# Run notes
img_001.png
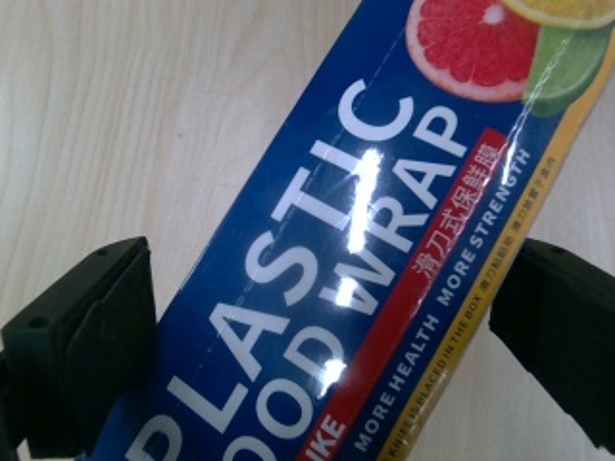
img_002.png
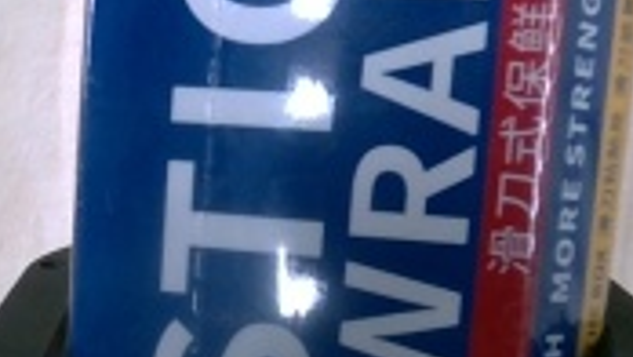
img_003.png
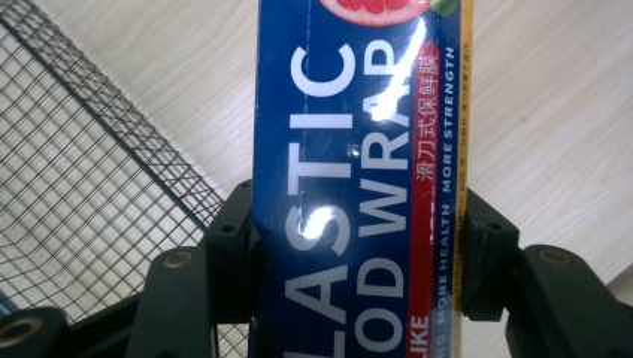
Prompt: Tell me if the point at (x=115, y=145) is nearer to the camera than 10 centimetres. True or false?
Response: false

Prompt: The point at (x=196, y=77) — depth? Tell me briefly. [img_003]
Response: That's 25.1 centimetres.

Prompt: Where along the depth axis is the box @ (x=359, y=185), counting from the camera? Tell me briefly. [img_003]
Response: I'd say 7.6 centimetres.

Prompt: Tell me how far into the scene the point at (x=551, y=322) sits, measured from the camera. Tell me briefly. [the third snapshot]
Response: 5.3 centimetres.

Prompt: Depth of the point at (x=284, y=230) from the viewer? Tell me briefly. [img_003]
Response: That's 7.9 centimetres.

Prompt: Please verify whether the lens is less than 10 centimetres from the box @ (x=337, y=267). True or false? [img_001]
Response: true

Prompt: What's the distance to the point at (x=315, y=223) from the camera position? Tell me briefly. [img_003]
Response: Approximately 7.8 centimetres.

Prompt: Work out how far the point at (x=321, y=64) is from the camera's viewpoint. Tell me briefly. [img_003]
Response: Approximately 7.6 centimetres.

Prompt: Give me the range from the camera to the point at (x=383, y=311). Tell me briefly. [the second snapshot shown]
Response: 7.2 centimetres, roughly.

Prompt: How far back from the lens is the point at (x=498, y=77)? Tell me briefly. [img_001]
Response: 8.0 centimetres or so.

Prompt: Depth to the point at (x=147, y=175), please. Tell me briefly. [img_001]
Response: Estimated at 20.0 centimetres.

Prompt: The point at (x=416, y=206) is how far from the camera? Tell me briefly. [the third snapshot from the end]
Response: It's about 7.9 centimetres away.

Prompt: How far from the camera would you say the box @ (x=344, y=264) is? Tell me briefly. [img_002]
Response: Around 7.2 centimetres.

